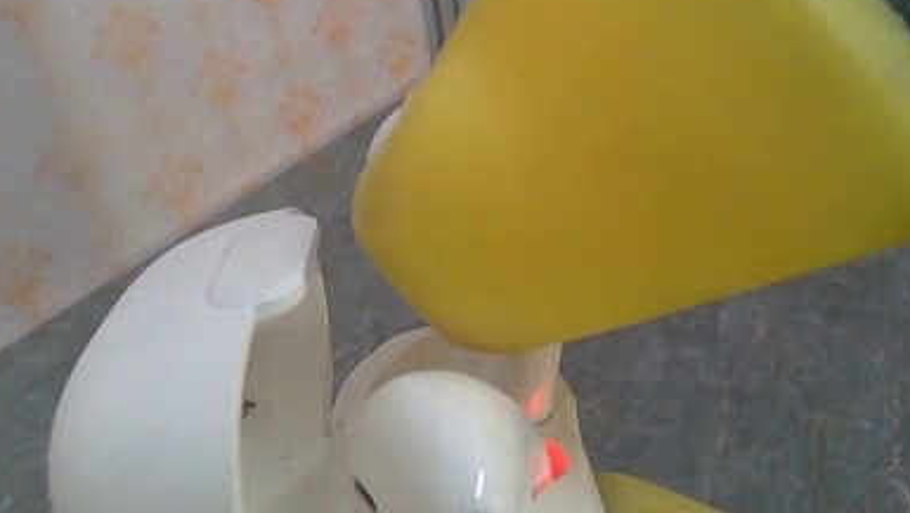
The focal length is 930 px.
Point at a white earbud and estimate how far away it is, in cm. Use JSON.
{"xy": [450, 462], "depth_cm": 5.7}
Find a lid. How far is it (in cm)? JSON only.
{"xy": [187, 450], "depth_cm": 5.3}
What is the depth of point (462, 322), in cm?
6.3
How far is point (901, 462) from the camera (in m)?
0.463
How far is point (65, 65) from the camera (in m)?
0.658
